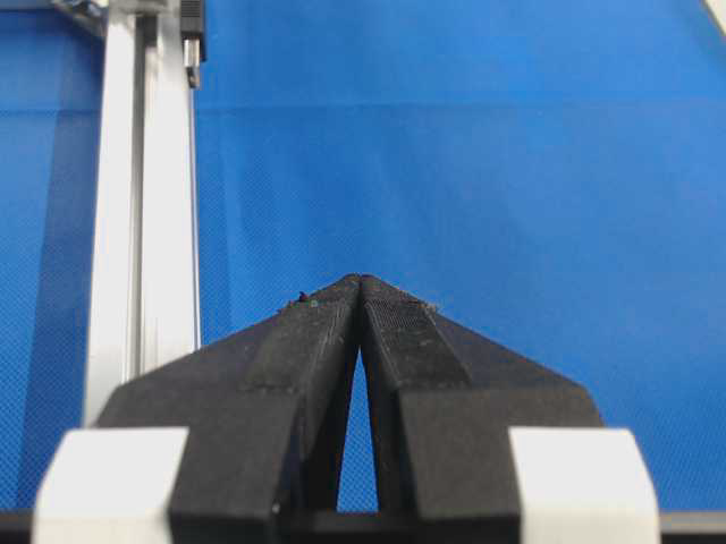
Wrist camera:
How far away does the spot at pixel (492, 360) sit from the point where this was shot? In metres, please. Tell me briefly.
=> The distance from the camera to the spot at pixel (492, 360) is 0.088 m.
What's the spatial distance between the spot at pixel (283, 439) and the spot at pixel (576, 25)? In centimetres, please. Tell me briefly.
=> Between the spot at pixel (283, 439) and the spot at pixel (576, 25), the distance is 34.7 cm.
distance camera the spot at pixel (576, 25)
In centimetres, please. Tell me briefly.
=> From the viewpoint of this photo, the spot at pixel (576, 25) is 36.2 cm away.
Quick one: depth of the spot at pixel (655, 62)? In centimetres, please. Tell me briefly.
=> From where the picture was taken, the spot at pixel (655, 62) is about 35.1 cm away.
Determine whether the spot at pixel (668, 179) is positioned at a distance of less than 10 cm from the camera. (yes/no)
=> no
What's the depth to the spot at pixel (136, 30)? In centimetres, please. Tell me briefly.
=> In this image, the depth of the spot at pixel (136, 30) is roughly 27.8 cm.
